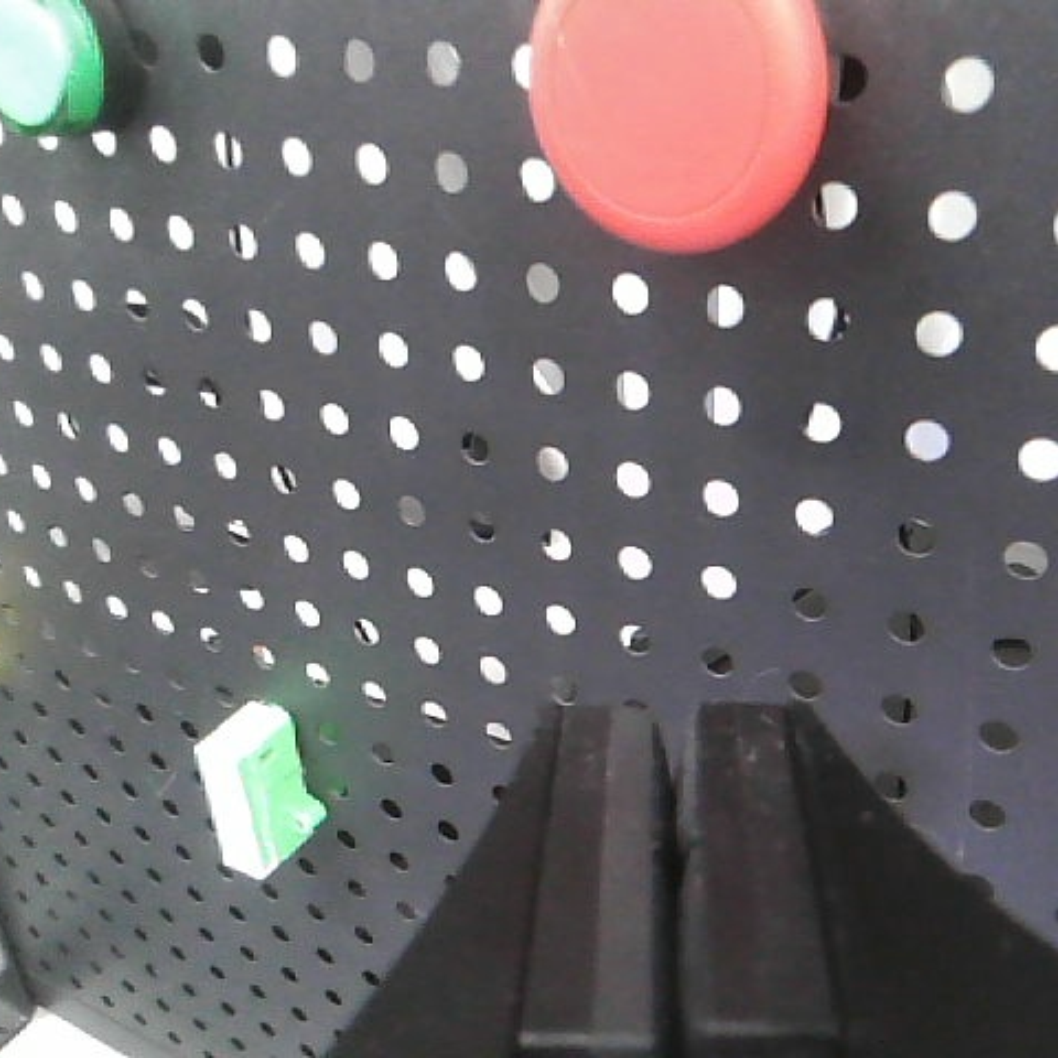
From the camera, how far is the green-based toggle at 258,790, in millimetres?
About 251 mm

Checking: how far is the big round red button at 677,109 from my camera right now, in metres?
About 0.143 m

